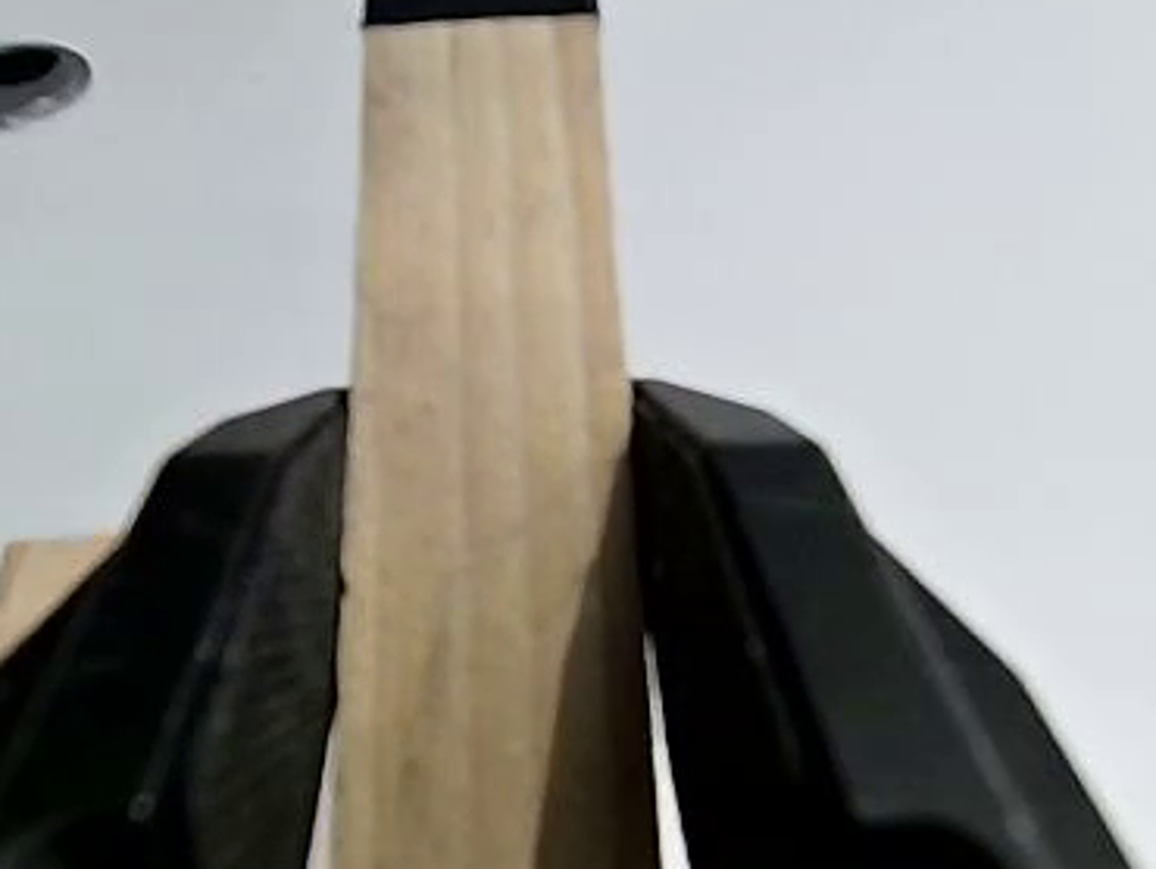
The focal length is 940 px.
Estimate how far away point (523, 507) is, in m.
0.087
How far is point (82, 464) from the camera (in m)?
0.216
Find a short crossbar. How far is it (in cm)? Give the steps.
Location: (495, 367)
Opposite edges: (348, 473), (626, 473)
Size in the image = 626 - 348 = 278 px
True size ≈ 2.6 cm
Depth = focal length × true size / size in the image = 940 × 2.6 / 278 = 8.8 cm
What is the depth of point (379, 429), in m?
0.090
